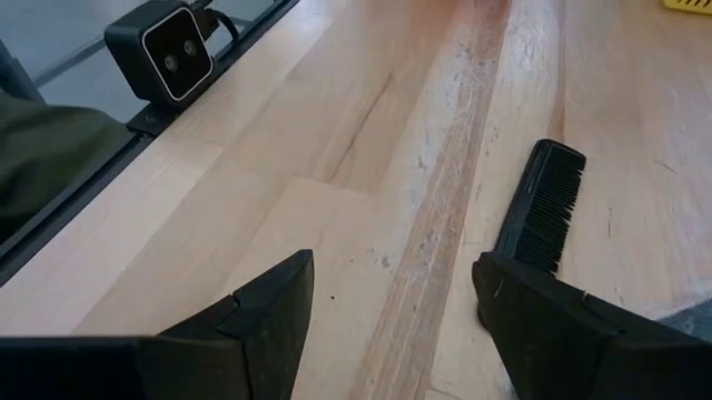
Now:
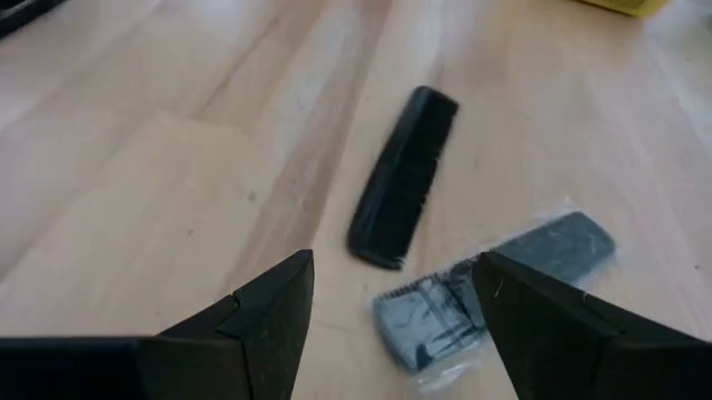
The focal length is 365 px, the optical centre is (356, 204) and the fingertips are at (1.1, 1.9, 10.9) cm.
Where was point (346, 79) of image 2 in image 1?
[464, 134]
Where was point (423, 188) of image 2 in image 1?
[554, 253]
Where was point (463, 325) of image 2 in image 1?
out of view
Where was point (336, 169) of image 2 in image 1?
[461, 233]
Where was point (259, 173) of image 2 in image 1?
[389, 238]
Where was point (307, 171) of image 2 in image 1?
[433, 235]
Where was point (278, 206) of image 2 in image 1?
[409, 271]
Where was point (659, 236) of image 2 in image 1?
out of view
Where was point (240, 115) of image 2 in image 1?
[367, 176]
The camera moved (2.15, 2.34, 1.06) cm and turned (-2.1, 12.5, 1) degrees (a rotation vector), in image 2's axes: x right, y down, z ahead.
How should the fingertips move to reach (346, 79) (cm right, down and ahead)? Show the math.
In image 1: (464, 134)
Lens distortion: small
With the camera's turn undone = (464, 134) rotated by (2.1, -12.5, -1) degrees = (381, 122)
Disparity in y = 122 - 79 = 43 px
Pixels from centre = 122 - 204 = -82 px
Depth = (focal length * move down - pixels from centre * move ahead) / disparity = (365 * 2.34 - (-82) * 1.06) / 43 = (854.1 - (-86.92)) / 43 = 941.02 / 43 = 21.9 cm
Right of the camera = (x - centre x) * depth / focal length = (346 - 356) * 21.9 / 365 = -0.6 cm
Down from the camera = (y - centre y) * depth / focal length = (79 - 204) * 21.9 / 365 = -7.5 cm
Offset = (right, down, depth) - fingertips = (-0.6, -7.5, 21.9) - (1.1, 1.9, 10.9) = (-1.7, -9.4, 11.0) cm
Between the fingers? no
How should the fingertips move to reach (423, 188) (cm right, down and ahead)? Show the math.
In image 1: (554, 253)
Lens distortion: small
With the camera's turn undone = (554, 253) rotated by (2.1, -12.5, -1) degrees = (461, 233)
Disparity in y = 233 - 188 = 45 px
Pixels from centre = 233 - 204 = 29 px
Depth = (focal length * move down - pixels from centre * move ahead) / disparity = (365 * 2.34 - 29 * 1.06) / 45 = (854.1 - 30.74) / 45 = 823.36 / 45 = 18.3 cm
Right of the camera = (x - centre x) * depth / focal length = (423 - 356) * 18.3 / 365 = 3.4 cm
Down from the camera = (y - centre y) * depth / focal length = (188 - 204) * 18.3 / 365 = -0.8 cm
Offset = (right, down, depth) - fingertips = (3.4, -0.8, 18.3) - (1.1, 1.9, 10.9) = (2.3, -2.7, 7.4) cm
Between the fingers? no
